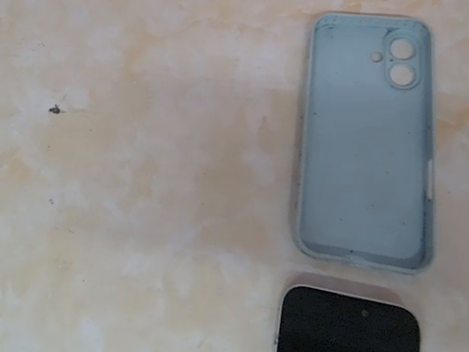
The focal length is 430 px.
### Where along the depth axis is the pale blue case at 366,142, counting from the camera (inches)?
10.4 inches

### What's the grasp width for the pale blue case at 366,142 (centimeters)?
7.6 centimeters

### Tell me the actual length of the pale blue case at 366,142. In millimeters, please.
151 millimeters

